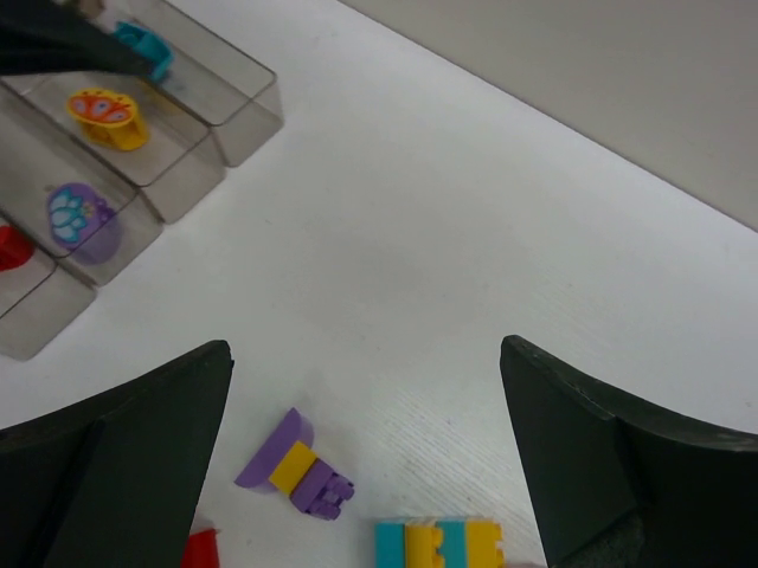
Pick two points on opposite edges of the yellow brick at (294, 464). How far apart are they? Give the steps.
Actual size ≈ 3.2 cm
Edge pixels: (278, 487), (308, 448)
Size in pixels = √((308 − 278)² + (487 − 448)²) = 49 px
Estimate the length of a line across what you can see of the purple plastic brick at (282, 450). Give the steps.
Actual size ≈ 5.7 cm
Edge pixels: (252, 489), (306, 420)
Size in pixels = √((306 − 252)² + (489 − 420)²) = 88 px
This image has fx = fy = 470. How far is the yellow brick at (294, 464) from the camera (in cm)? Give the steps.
Distance = focal length × actual size / size in pixels = 470 × 3.2 / 49 = 30.7 cm
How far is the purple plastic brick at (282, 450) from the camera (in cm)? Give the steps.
Distance = focal length × actual size / size in pixels = 470 × 5.7 / 88 = 30.4 cm
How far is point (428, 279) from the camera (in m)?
0.413
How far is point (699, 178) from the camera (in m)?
0.446
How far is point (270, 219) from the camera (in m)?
0.426
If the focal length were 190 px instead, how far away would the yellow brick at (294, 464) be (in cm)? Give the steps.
Distance = focal length × actual size / size in pixels = 190 × 3.2 / 49 = 12.4 cm
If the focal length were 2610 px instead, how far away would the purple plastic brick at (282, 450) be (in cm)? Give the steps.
Distance = focal length × actual size / size in pixels = 2610 × 5.7 / 88 = 169.1 cm
